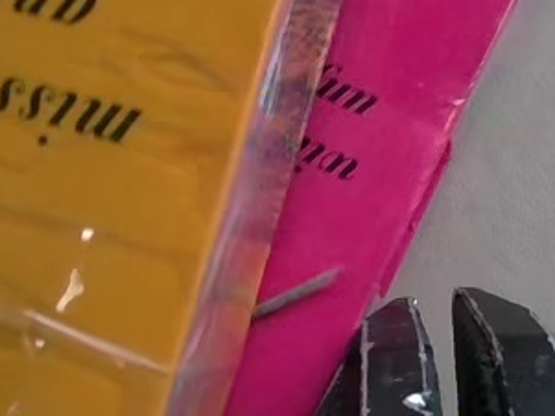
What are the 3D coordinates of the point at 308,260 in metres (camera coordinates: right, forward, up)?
(0.004, 0.096, -0.007)

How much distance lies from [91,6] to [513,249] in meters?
0.072

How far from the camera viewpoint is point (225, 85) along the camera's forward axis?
0.228 feet

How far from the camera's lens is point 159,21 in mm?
71

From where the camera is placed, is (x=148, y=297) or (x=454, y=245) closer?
(x=148, y=297)

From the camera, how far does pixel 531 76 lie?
0.117 meters

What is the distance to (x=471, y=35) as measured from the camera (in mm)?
103

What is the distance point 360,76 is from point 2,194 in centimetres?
5.1

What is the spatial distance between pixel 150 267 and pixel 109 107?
1.6cm

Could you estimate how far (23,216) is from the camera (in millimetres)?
70

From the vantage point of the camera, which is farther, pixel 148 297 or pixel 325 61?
pixel 325 61

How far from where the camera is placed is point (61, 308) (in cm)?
6.8

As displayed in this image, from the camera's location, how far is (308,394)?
9.2 cm

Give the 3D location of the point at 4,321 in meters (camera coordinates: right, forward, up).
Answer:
(-0.024, 0.069, -0.010)

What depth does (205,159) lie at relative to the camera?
69 millimetres

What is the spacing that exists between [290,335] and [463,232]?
36mm

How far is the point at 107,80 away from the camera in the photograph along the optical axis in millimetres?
71

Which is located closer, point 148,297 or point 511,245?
point 148,297

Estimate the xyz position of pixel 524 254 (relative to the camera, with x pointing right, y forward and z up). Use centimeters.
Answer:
(3.9, 11.2, -0.7)

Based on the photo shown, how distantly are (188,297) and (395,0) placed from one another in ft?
0.190

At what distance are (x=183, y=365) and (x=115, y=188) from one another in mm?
17
